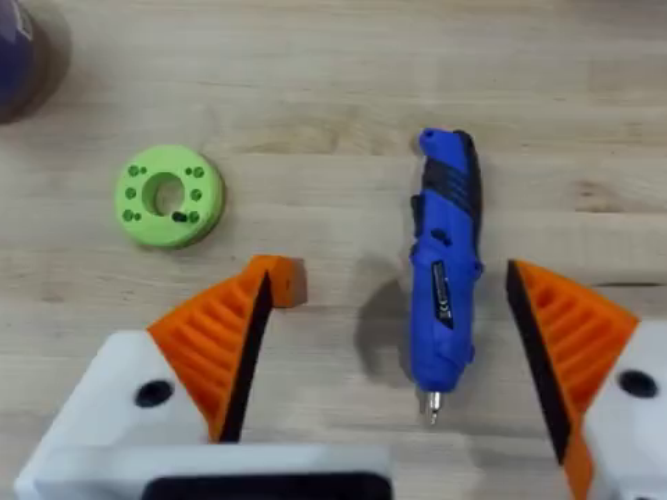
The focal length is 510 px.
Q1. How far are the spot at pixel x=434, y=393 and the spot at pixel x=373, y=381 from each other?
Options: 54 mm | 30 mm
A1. 54 mm

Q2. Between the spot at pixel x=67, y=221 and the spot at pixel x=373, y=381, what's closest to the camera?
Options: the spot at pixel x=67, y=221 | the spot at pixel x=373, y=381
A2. the spot at pixel x=373, y=381

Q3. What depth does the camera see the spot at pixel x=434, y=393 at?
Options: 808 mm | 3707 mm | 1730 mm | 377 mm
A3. 377 mm

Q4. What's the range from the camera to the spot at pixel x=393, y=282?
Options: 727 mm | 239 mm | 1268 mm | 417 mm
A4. 417 mm

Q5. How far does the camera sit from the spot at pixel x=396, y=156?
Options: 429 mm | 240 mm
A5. 429 mm

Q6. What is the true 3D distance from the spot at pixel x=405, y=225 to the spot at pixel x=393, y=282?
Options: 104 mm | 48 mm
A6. 48 mm

